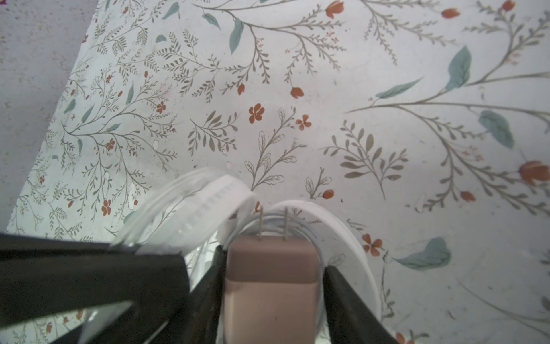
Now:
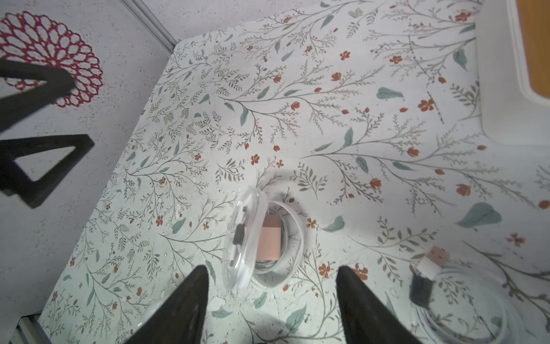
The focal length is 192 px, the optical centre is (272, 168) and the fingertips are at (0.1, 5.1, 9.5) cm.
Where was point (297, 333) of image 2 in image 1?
out of view
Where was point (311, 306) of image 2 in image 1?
out of view
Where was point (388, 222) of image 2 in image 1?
out of view
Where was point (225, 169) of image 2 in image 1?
[205, 129]
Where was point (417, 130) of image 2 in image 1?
out of view
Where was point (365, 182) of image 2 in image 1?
[506, 168]
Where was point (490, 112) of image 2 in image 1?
out of view
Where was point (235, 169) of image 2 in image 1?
[220, 130]
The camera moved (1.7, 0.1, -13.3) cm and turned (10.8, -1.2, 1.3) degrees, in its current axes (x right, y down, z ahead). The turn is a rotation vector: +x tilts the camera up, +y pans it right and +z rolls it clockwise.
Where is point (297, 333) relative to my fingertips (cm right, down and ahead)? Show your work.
Match in image 1: out of view, so can't triangulate
Estimated depth ≈ 20.7 cm
Right of the camera ≈ 2.7 cm
Down from the camera ≈ 16.6 cm
From the fingertips = (right, down, depth) - fingertips = (2.7, 16.6, 20.7) - (0.1, 5.1, 9.5) = (2.6, 11.5, 11.2) cm
If I closed now, would that point be between the fingertips? no
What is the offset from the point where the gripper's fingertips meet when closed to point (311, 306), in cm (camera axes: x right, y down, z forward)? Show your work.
Match in image 1: out of view, so can't triangulate
Estimated depth ≈ 21.1 cm
Right of the camera ≈ 4.3 cm
Down from the camera ≈ 14.2 cm
From the fingertips = (right, down, depth) - fingertips = (4.3, 14.2, 21.1) - (0.1, 5.1, 9.5) = (4.2, 9.1, 11.6) cm
If I closed now, would that point be between the fingertips? no
